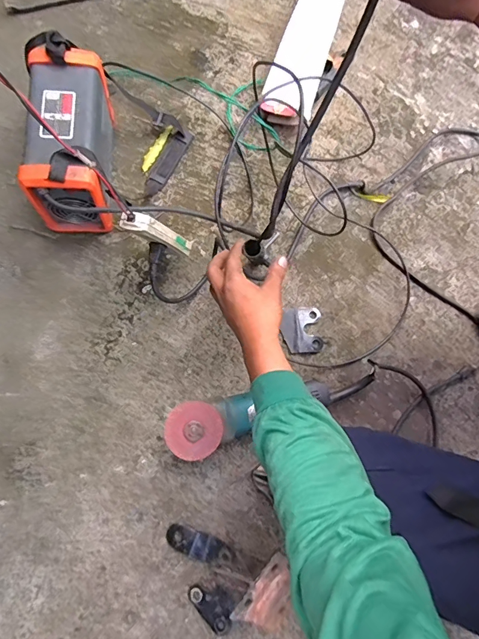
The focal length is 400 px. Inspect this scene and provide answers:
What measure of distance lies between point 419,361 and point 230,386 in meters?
0.349

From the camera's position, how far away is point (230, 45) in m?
0.882

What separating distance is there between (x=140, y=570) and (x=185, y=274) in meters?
0.497

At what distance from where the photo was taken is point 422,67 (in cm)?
87.9

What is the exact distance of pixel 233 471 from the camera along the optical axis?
2.252 ft

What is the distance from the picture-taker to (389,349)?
2.435 feet

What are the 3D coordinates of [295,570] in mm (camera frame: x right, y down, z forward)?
(48, 216, 347)

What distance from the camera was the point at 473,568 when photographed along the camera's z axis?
1.431 feet

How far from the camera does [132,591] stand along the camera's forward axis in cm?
64.2

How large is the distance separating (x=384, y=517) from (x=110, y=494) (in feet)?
1.530

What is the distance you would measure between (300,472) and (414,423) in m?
0.422

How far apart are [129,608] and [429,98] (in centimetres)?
112.1

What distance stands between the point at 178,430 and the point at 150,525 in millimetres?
193

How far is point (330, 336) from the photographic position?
73.8cm

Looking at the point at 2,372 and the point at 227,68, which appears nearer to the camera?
the point at 2,372

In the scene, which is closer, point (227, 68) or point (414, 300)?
point (414, 300)

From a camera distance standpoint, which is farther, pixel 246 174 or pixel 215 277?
pixel 246 174

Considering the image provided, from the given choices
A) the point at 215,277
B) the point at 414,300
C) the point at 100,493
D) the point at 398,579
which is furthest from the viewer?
the point at 414,300

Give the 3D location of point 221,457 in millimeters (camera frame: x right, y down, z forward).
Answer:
(-31, 236, 688)

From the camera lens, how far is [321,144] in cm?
82.3

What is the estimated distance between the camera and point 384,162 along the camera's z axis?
2.678 ft

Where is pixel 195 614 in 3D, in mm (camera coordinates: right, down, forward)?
(-69, 467, 638)

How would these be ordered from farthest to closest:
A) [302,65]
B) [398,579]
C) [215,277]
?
[302,65] > [215,277] > [398,579]
